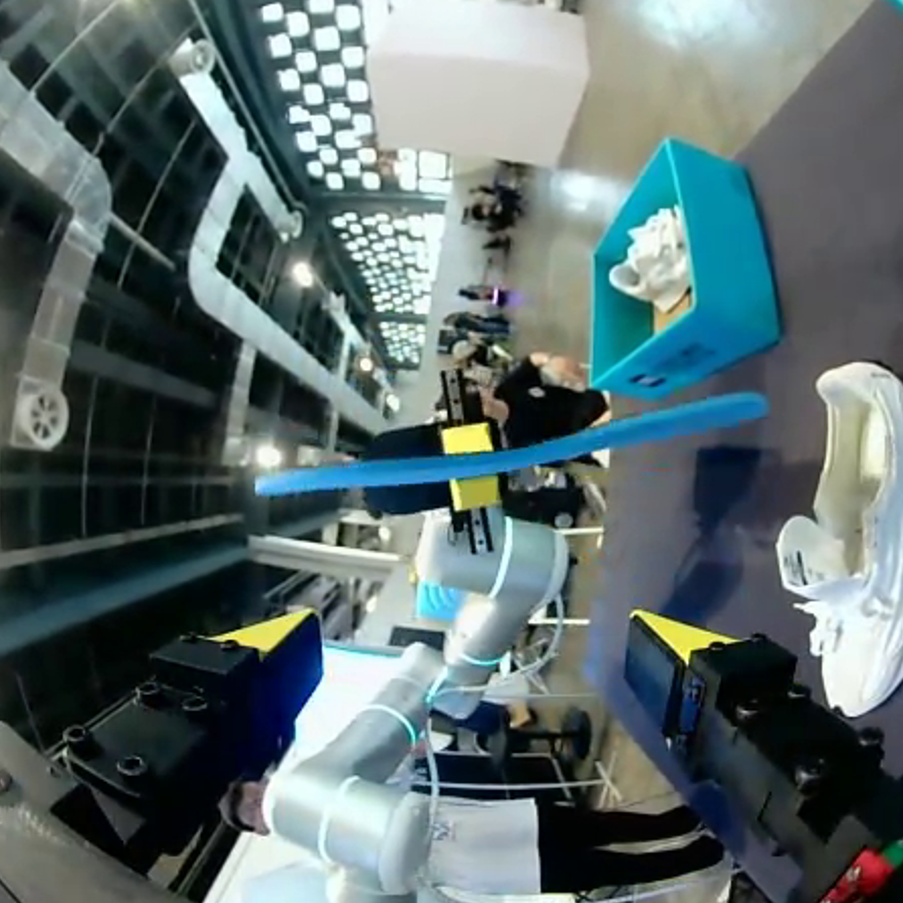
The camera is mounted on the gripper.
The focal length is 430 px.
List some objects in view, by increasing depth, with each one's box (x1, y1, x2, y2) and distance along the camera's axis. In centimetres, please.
teal box: [591, 140, 782, 399]; 40.5 cm
silver ventilation duct: [180, 71, 387, 433]; 486.8 cm

